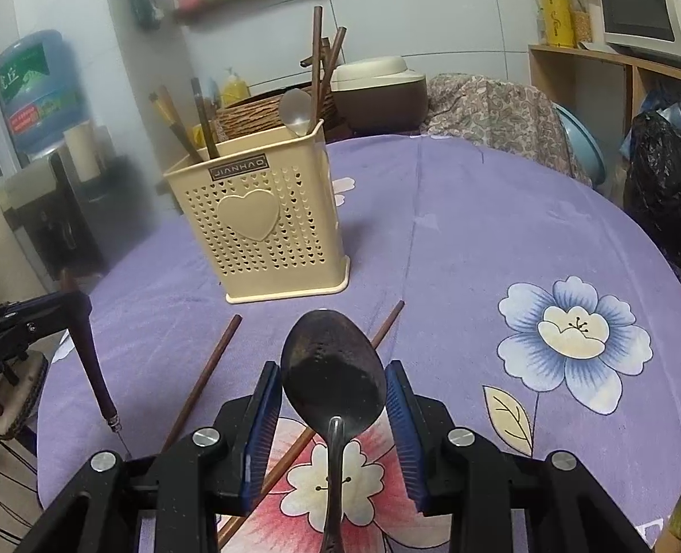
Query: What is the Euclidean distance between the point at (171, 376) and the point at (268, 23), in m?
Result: My estimate is 1.266 metres.
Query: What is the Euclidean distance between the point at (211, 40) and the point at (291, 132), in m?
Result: My estimate is 1.178 metres.
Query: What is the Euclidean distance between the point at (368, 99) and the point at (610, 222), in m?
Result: My estimate is 0.599 metres.
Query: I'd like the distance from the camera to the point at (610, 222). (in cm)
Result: 33.5 centimetres.
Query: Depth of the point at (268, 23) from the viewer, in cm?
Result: Estimated at 103.2 centimetres.
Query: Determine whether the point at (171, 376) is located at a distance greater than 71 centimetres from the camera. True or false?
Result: False
